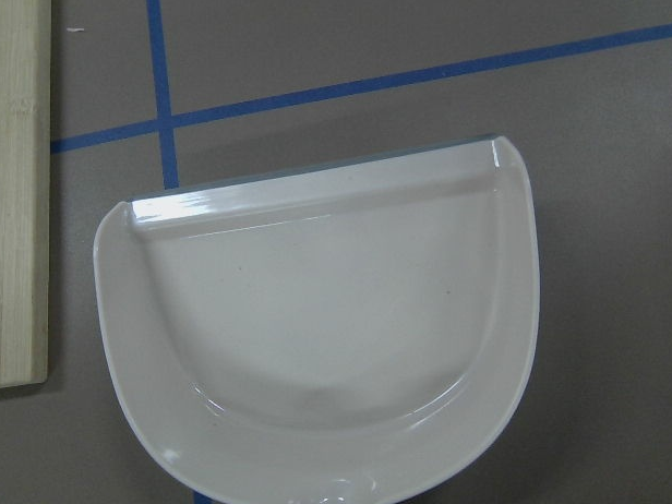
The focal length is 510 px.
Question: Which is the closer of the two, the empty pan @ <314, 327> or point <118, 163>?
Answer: The empty pan @ <314, 327> sits closer.

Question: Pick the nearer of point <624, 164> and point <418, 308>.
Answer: Closer: point <418, 308>

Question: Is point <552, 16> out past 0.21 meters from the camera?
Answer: yes

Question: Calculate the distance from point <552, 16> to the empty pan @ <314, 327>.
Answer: About 0.277 meters apart.

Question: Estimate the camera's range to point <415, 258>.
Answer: The camera is 0.289 meters from point <415, 258>.

